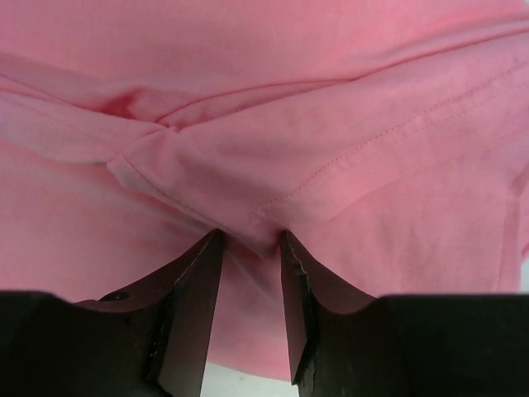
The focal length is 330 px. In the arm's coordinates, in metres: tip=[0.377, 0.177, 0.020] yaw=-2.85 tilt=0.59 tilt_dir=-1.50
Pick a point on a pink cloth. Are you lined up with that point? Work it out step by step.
Pink cloth: pixel (360, 126)
Spot straight below the gripper: (251, 239)
Error right in the picture ~ 0.041 m
Error up in the picture ~ 0.051 m
Picture right, in the arm's axes = (cos(yaw), sin(yaw)) = (cos(-2.85), sin(-2.85)) = (-0.958, -0.287)
Picture up, in the arm's axes = (-sin(yaw), cos(yaw)) = (0.287, -0.958)
Move = error right * picture right + error up * picture up = 0.041 * (-0.958, -0.287) + 0.051 * (0.287, -0.958) = (-0.025, -0.061) m
Goal = tip + move = (0.377, 0.177) + (-0.025, -0.061) = (0.352, 0.116) m
Length of the move = sqrt((-0.025)**2 + (-0.061)**2) = 0.066 m
Lined up (within 0.02 m)? 0.066 >= 0.02, so no
